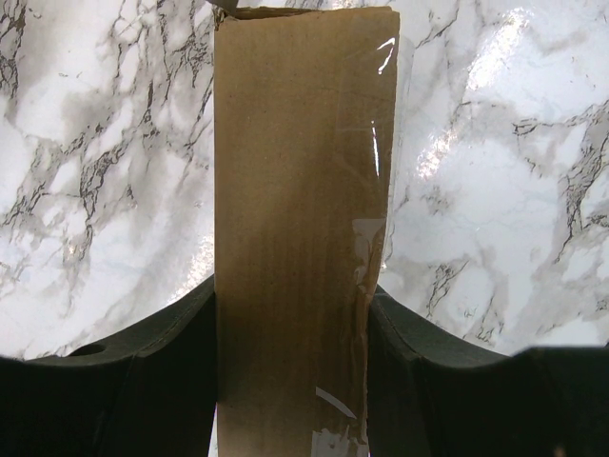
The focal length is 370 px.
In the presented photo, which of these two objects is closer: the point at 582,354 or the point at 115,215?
the point at 582,354

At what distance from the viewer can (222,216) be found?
0.112 metres

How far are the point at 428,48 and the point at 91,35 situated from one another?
173 mm

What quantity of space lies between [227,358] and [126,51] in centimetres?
16.4

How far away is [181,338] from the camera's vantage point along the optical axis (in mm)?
90

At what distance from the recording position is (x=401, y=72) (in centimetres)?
19.5

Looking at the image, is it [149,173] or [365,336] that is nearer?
[365,336]

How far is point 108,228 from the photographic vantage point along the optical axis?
20.4cm

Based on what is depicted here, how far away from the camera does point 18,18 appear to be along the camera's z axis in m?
0.185

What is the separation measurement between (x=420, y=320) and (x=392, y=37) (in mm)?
74

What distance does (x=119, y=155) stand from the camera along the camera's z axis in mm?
198

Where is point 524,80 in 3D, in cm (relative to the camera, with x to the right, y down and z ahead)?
(11.7, -8.2, 19.8)

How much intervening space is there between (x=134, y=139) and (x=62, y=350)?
5.13 inches

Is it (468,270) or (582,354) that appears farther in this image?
(468,270)

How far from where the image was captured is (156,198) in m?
0.202

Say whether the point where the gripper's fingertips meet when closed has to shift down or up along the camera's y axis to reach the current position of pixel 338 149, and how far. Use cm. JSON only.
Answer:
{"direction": "up", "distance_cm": 4.2}

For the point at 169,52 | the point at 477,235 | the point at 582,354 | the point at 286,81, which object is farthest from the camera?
the point at 477,235

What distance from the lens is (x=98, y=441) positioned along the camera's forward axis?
6.1 centimetres

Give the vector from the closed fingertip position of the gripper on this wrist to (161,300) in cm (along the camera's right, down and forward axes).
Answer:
(-7.7, 2.0, 6.3)

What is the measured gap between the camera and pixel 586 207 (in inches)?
8.30

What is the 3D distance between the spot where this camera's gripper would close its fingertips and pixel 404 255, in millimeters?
89

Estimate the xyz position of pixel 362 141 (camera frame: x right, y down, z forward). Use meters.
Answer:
(0.015, -0.025, 0.103)

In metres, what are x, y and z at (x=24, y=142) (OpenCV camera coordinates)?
(-0.150, -0.048, 0.195)

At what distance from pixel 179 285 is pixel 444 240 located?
0.153m

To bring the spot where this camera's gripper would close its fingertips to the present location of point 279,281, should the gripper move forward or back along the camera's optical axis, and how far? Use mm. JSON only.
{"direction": "back", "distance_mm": 36}

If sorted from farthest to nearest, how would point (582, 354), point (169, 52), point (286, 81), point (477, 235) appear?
point (477, 235), point (169, 52), point (286, 81), point (582, 354)
